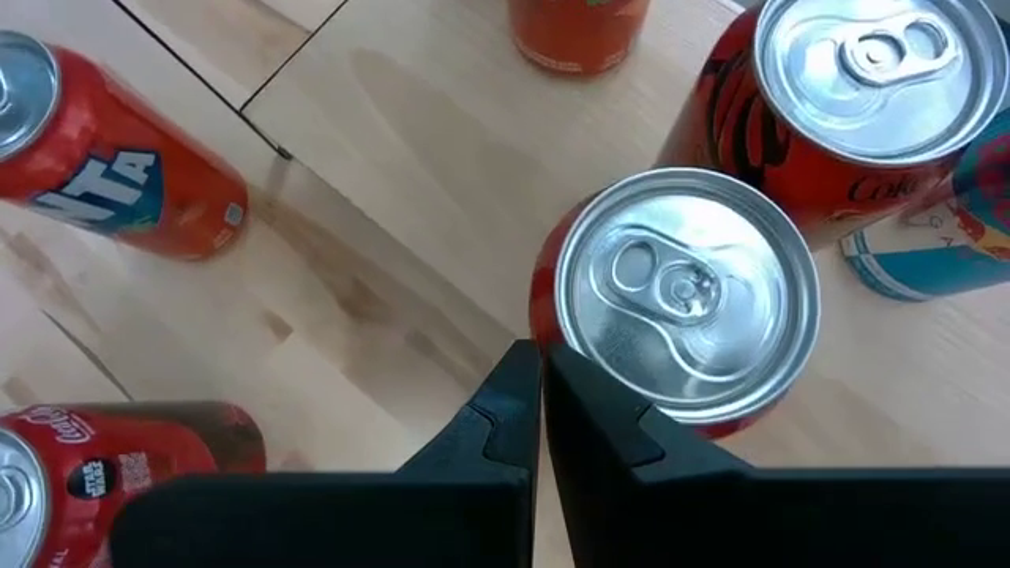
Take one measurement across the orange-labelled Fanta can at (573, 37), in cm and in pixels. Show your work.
Actual size ≈ 5.6 cm
Edge pixels: (513, 37), (636, 37)
Size in the image = 636 − 513 = 123 px
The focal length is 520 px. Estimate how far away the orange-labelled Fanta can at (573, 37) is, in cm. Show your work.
Distance from the camera = focal length × actual size / size in the image = 520 × 5.6 / 123 = 23.7 cm
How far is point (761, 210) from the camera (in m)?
0.108
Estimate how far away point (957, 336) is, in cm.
21.6
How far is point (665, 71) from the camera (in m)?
0.251
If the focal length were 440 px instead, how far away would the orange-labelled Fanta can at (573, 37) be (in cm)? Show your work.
Distance from the camera = focal length × actual size / size in the image = 440 × 5.6 / 123 = 20.0 cm
